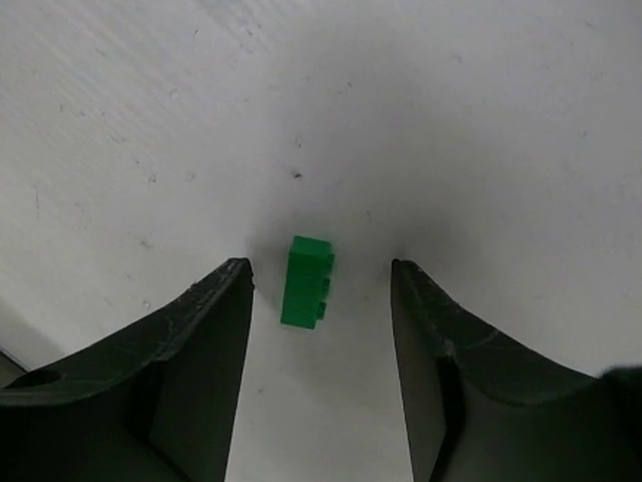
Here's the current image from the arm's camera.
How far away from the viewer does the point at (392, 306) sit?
about 15.3 centimetres
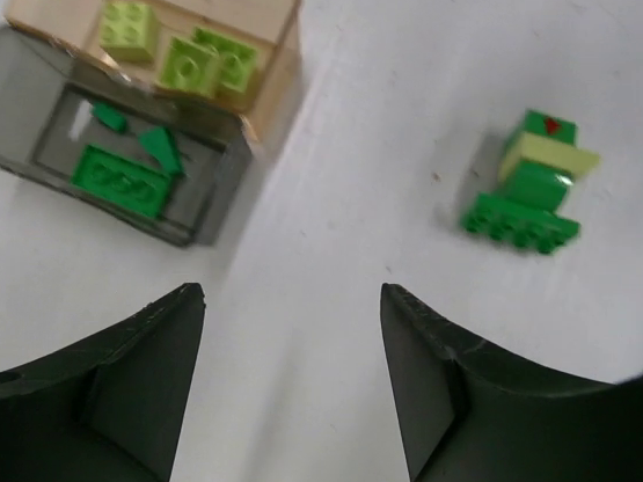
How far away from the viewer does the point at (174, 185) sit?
about 31.2 centimetres
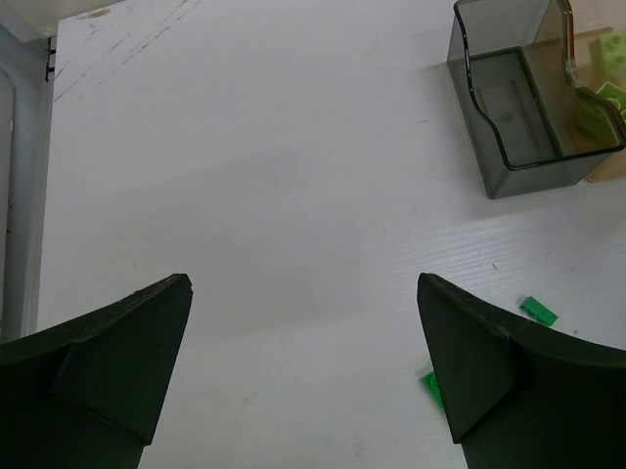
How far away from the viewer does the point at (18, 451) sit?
about 6.8 centimetres
